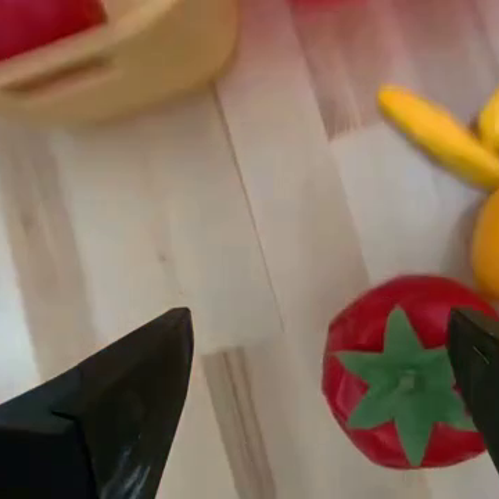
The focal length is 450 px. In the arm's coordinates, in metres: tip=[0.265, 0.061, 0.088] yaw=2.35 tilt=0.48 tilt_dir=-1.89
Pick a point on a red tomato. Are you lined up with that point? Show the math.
Red tomato: pixel (409, 386)
Going straight down, the gripper lands at: (341, 315)
Gap right in the picture: about 0.021 m
Gap up in the picture: about -0.020 m
Picture right, in the arm's axes = (cos(yaw), sin(yaw)) = (cos(2.35), sin(2.35)) = (-0.703, 0.711)
Picture up, in the arm's axes = (-sin(yaw), cos(yaw)) = (-0.711, -0.703)
Move = gap right * picture right + gap up * picture up = 0.021 * (-0.703, 0.711) + (-0.020) * (-0.711, -0.703) = (-0.001, 0.029) m
Goal = tip + move = (0.265, 0.061) + (-0.001, 0.029) = (0.264, 0.090) m
Length of the move = sqrt((-0.001)^2 + 0.029^2) = 0.029 m
Lined up (within 0.02 m)? 0.029 >= 0.02, so no
